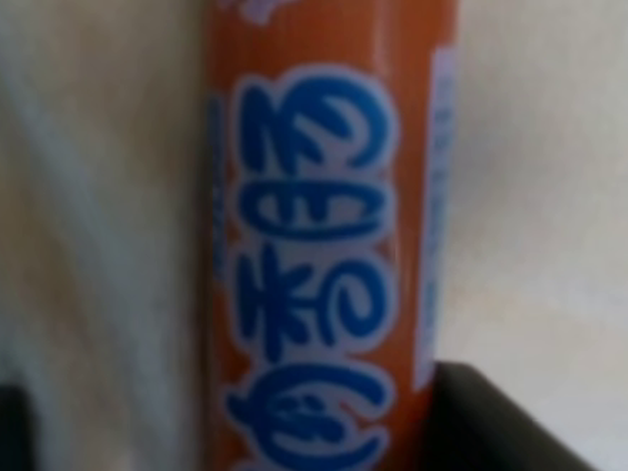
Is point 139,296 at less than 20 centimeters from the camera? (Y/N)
Y
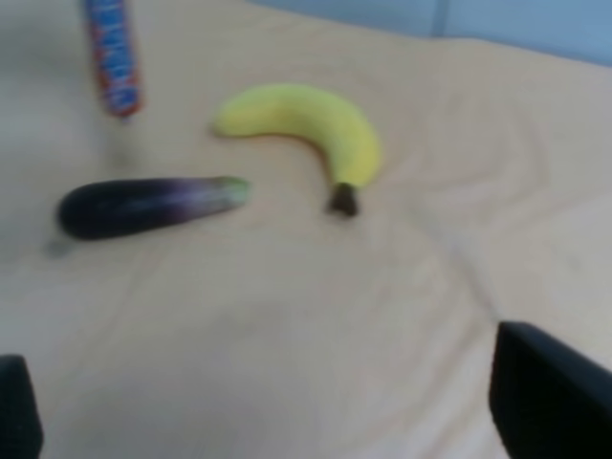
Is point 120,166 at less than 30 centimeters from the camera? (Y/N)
N
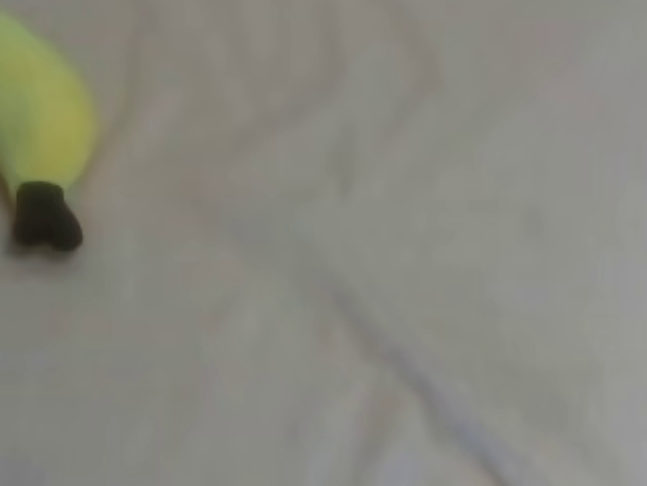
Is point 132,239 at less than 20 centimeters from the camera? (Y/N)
N
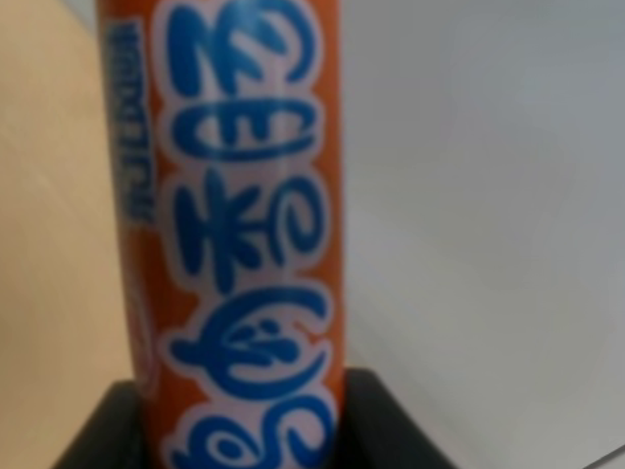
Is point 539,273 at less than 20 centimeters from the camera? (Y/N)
N
